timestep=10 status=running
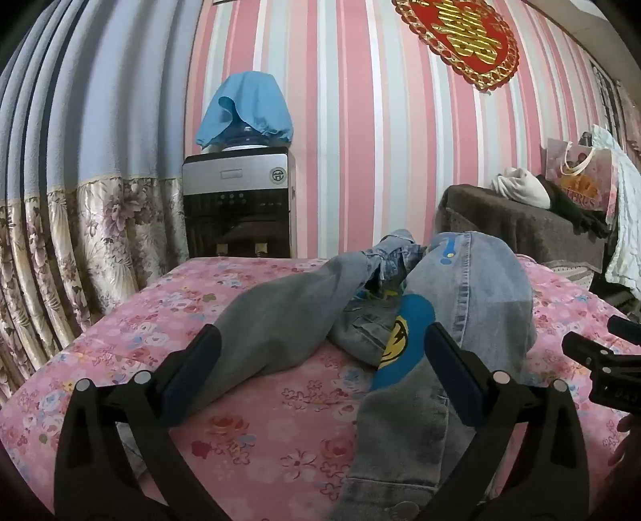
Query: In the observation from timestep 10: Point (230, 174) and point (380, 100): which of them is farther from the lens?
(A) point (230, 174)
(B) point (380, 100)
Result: (B) point (380, 100)
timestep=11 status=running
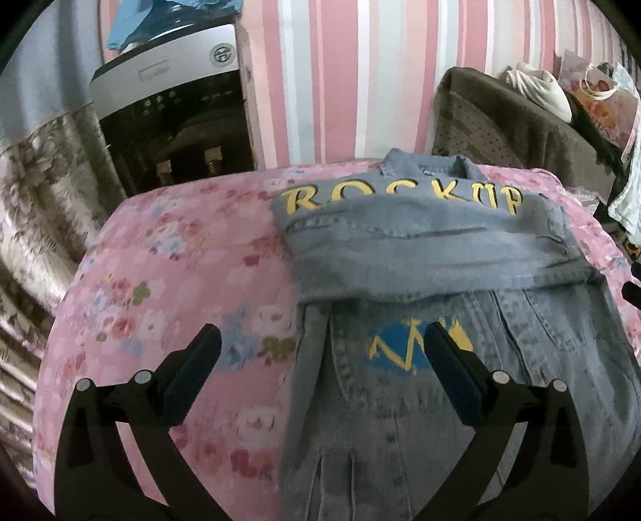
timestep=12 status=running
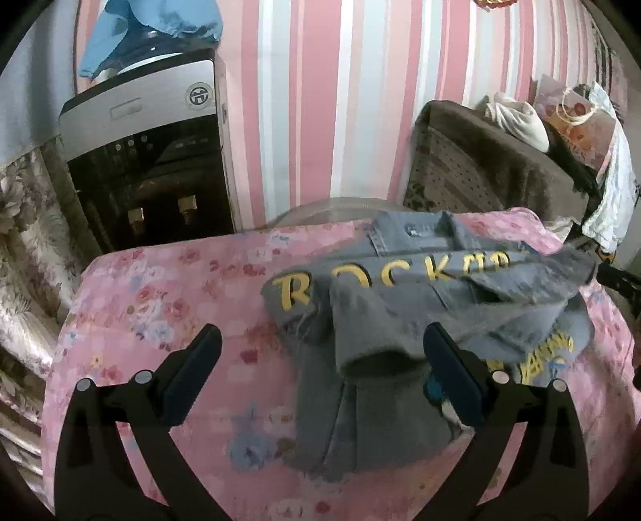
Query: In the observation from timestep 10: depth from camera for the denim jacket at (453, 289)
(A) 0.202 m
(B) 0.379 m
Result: (A) 0.202 m
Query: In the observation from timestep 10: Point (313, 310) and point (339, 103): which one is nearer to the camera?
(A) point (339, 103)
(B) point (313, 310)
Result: (B) point (313, 310)
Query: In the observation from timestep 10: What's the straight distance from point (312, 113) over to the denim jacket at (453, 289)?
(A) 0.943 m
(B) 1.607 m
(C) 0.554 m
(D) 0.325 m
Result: (A) 0.943 m
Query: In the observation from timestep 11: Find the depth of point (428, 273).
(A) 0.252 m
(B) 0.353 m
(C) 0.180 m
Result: (C) 0.180 m
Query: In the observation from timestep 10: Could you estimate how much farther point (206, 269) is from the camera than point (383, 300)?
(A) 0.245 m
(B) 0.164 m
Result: (B) 0.164 m
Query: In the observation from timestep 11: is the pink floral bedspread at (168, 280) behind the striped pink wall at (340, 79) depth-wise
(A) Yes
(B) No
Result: (B) No
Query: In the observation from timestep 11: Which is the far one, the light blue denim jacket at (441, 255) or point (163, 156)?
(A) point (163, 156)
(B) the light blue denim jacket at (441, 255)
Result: (A) point (163, 156)
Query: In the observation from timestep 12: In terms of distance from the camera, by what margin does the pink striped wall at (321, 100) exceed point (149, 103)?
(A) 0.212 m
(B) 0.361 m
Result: (B) 0.361 m
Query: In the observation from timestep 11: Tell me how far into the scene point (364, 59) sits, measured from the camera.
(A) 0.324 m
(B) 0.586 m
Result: (B) 0.586 m
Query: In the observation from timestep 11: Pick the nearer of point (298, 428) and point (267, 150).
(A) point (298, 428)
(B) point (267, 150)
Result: (A) point (298, 428)
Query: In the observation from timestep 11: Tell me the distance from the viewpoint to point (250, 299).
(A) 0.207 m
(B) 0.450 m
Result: (A) 0.207 m
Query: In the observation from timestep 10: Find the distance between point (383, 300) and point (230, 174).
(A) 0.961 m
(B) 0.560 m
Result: (B) 0.560 m
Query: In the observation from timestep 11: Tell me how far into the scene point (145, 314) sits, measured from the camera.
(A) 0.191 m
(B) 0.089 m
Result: (A) 0.191 m
